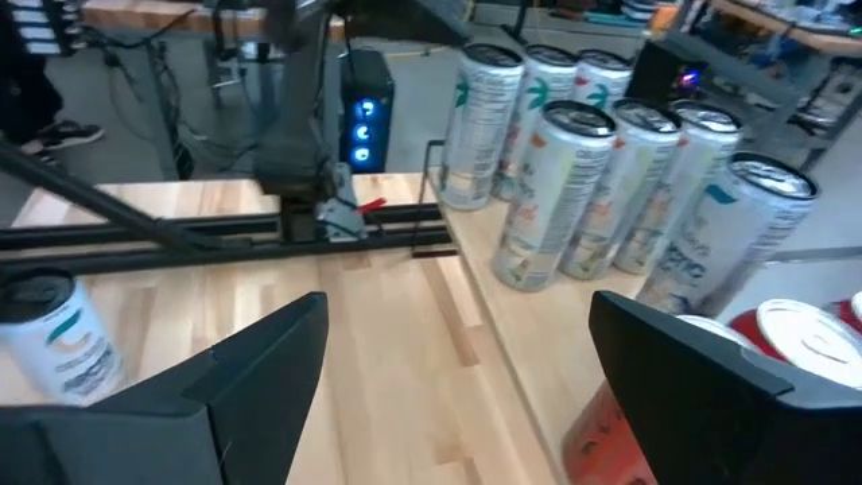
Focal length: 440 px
distance camera to the Arctic Vibe can at [756, 202] ... 266 mm.
distance camera to the white can at [648, 123] ... 320 mm.
Up or down in image to aim the jaws at the white can at [648, 123] ... Up.
gripper lateral delta to the white can at [648, 123] ... 151 mm right.
side shift to align with the Arctic Vibe can at [756, 202] ... 191 mm right.
